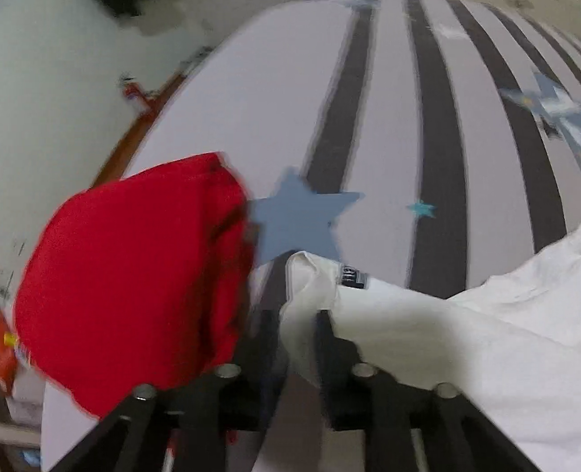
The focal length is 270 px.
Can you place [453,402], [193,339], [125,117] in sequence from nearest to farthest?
[453,402]
[193,339]
[125,117]

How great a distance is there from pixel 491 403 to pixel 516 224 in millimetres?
134

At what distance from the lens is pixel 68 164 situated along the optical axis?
1.17 meters

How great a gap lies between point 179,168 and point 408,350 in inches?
7.65

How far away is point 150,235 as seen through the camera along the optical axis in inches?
6.34

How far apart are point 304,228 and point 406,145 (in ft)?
0.41

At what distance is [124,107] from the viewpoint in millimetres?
1395

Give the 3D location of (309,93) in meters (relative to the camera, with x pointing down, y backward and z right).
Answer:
(-0.185, -0.324, 0.024)

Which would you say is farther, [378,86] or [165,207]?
[378,86]

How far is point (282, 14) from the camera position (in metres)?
0.59

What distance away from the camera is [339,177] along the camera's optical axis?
23.8 cm

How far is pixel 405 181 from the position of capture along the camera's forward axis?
0.21 meters

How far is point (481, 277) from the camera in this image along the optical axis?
0.508 feet

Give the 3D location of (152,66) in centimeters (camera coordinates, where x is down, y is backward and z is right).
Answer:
(-118.5, -147.1, -96.3)

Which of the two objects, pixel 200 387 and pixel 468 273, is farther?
pixel 468 273

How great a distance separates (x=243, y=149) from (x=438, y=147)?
211 mm

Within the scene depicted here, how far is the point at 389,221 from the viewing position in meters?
0.20

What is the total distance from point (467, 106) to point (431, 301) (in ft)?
0.75

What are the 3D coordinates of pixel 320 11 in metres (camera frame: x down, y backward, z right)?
(-0.569, -0.521, 0.071)

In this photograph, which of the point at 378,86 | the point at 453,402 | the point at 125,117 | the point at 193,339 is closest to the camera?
the point at 453,402

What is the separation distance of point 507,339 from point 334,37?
0.52m

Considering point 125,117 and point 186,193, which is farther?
point 125,117

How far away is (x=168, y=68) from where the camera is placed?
5.227 feet
